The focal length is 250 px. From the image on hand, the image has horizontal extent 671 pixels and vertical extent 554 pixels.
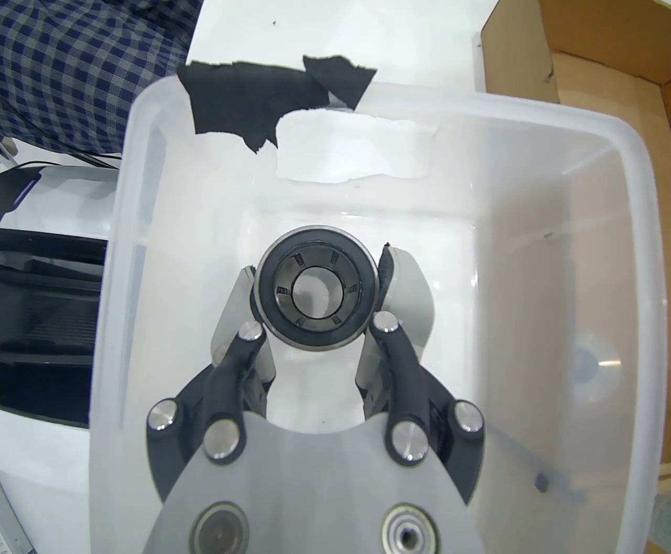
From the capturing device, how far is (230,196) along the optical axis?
168 millimetres

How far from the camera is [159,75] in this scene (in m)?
0.276

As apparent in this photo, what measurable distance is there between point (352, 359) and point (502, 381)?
95 mm

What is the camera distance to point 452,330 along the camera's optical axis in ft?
0.552

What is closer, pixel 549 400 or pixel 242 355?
pixel 242 355

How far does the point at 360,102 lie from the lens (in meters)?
0.085

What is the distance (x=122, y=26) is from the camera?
0.865ft

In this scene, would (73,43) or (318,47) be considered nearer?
(318,47)

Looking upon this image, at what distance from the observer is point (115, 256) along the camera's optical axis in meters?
0.077

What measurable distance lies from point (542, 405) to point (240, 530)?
14.7 centimetres

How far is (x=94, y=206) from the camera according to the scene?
1.310ft

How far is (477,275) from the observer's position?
0.561ft

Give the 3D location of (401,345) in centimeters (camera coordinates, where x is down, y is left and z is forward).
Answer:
(2.6, -2.4, 8.1)

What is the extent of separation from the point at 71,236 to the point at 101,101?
25.2 centimetres

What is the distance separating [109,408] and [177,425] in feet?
0.092

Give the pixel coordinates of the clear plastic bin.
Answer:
(555,120)

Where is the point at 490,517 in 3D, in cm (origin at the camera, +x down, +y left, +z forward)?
(15.7, -10.3, 13.8)

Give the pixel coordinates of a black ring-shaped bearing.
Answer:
(314, 286)

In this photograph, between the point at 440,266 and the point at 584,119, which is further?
the point at 440,266
